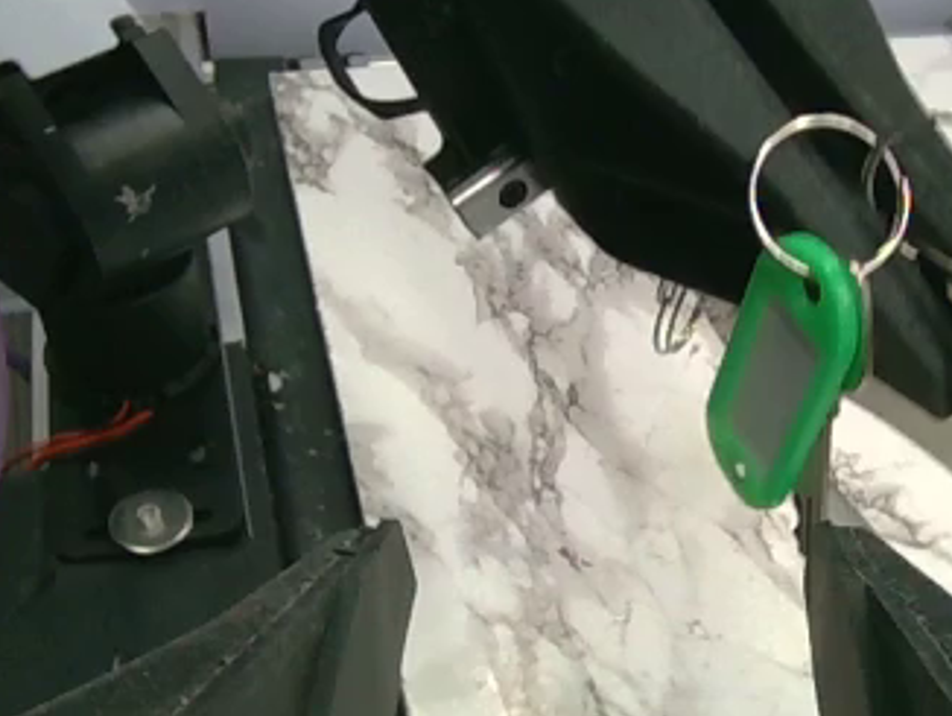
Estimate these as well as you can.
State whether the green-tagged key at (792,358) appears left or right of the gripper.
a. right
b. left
a
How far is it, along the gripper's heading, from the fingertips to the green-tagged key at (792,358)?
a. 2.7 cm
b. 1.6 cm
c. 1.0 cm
a
